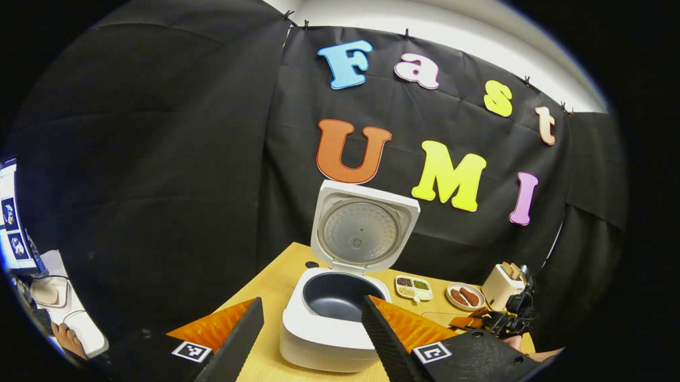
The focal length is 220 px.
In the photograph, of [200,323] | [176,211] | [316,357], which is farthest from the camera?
[176,211]

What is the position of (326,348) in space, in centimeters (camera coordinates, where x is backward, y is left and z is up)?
(-23.1, 1.3, -26.1)

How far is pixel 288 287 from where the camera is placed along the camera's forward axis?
21.77 inches

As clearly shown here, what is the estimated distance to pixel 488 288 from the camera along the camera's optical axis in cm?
64.3

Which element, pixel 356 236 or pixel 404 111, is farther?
pixel 404 111

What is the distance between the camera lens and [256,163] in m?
0.844

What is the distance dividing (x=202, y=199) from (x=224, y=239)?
8.89 inches

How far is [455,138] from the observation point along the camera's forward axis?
81.1 centimetres

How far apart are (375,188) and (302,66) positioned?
730 millimetres

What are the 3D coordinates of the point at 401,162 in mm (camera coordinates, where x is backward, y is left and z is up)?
(-856, -256, 139)

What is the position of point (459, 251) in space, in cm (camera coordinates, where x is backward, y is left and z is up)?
(-84.3, -56.4, -30.1)

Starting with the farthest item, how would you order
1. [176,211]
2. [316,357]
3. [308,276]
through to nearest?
[176,211], [308,276], [316,357]

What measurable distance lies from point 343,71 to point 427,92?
1.277 ft

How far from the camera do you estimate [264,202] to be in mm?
915

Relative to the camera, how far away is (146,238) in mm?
445

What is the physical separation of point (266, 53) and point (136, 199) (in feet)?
2.754

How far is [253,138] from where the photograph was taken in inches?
31.45

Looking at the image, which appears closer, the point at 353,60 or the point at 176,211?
the point at 176,211

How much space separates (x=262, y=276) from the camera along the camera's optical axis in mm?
579

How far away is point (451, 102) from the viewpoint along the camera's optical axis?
0.792 metres

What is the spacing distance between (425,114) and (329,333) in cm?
92.8

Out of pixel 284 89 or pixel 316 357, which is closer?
pixel 316 357

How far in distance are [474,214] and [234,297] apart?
98.7cm
